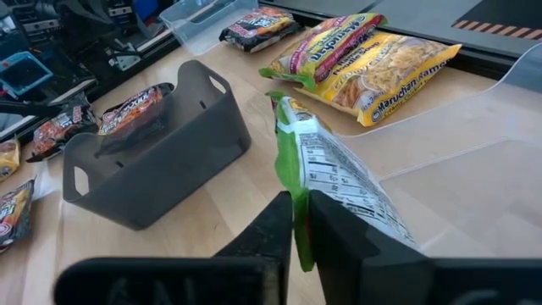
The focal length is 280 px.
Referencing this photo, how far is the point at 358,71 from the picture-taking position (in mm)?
300

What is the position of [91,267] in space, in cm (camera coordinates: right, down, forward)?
(-2.3, 1.4, 3.5)

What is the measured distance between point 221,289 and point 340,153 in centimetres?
10.1

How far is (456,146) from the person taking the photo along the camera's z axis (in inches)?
9.47

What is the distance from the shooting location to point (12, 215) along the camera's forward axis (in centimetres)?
39.0

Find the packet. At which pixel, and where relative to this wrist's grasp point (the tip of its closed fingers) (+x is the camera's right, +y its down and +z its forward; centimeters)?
[343,182], offset (1.8, -0.7, 0.2)

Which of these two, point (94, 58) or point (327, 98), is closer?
point (327, 98)

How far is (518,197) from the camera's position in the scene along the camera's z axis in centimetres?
19.7

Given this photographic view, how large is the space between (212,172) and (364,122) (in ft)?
0.57

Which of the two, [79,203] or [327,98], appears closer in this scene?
[79,203]

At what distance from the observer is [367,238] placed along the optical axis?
0.07m

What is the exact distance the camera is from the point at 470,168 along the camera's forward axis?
0.735 feet

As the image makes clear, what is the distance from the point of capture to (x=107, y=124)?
43.8 centimetres

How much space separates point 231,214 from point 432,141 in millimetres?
205

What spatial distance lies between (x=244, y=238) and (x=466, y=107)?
0.28 m

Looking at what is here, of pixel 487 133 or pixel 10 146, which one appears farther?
pixel 10 146

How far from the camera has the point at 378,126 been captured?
286 millimetres

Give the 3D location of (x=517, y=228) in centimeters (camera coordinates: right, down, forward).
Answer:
(16.8, 5.0, 18.6)
